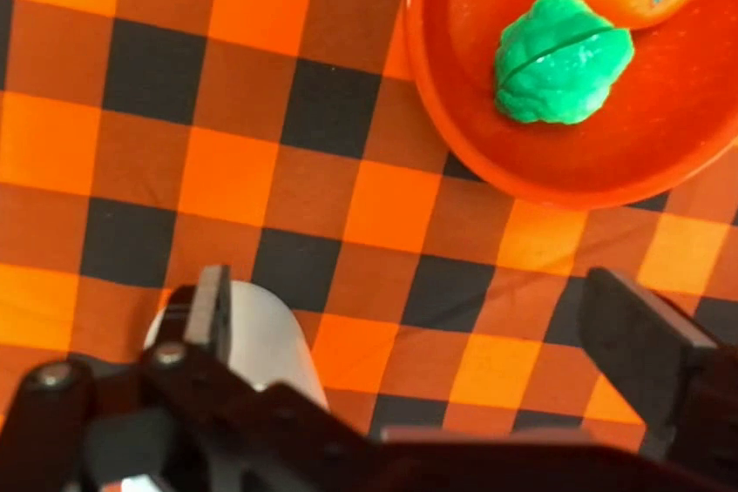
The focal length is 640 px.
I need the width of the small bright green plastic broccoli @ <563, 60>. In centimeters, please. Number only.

5.2

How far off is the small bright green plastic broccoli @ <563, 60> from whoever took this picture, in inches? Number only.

9.8

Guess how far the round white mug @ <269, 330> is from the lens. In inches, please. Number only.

10.9

